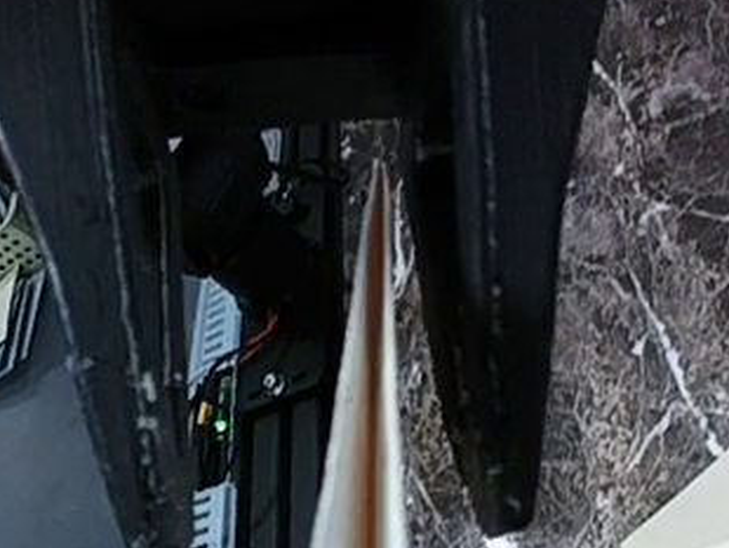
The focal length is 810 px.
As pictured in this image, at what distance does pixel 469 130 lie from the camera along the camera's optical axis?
0.256 feet

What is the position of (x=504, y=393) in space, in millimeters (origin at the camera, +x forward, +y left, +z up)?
(78, -14, -12)

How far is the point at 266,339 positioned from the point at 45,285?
0.36 meters

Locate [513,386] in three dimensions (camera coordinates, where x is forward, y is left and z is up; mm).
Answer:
(78, -15, -11)

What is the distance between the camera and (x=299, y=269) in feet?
1.74

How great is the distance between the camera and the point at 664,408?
1.173 ft

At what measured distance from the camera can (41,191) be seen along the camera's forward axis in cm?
7.5

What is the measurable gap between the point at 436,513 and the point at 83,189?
34.8 centimetres

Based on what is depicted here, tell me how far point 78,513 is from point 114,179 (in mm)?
540

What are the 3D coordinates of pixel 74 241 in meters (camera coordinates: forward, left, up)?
(0.075, 0.028, 0.004)

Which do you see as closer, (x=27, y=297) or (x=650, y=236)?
(x=650, y=236)

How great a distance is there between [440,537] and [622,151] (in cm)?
25.0

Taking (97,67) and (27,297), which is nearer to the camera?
(97,67)

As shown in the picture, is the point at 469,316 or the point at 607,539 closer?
the point at 469,316

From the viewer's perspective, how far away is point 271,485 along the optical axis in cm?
46.3

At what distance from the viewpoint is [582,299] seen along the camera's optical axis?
1.383 ft

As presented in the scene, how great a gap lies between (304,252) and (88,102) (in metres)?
0.47

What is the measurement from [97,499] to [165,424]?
0.52 meters

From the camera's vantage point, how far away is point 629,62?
508mm

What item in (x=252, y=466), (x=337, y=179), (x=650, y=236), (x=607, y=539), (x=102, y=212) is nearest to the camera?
(x=102, y=212)

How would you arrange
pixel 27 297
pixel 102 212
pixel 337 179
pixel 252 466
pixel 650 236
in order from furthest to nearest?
pixel 27 297 > pixel 337 179 > pixel 252 466 > pixel 650 236 > pixel 102 212

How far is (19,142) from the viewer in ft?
0.25

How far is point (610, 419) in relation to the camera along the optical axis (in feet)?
1.22
